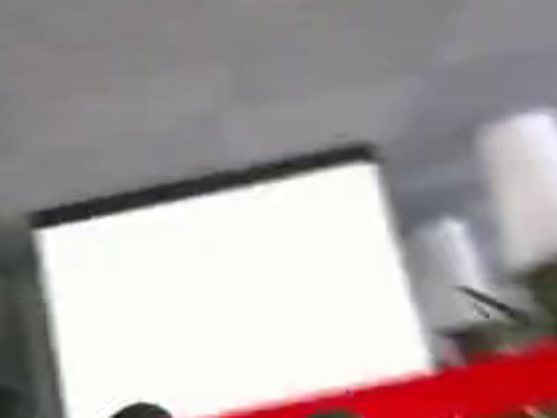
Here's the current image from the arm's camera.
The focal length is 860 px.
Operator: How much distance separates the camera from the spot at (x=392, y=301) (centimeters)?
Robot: 271 centimeters
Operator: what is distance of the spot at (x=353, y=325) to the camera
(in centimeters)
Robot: 267 centimeters
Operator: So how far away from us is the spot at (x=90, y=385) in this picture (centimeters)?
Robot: 246 centimeters
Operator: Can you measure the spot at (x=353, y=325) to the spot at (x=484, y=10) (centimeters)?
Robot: 104 centimeters
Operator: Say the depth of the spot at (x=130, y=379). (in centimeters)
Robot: 248 centimeters
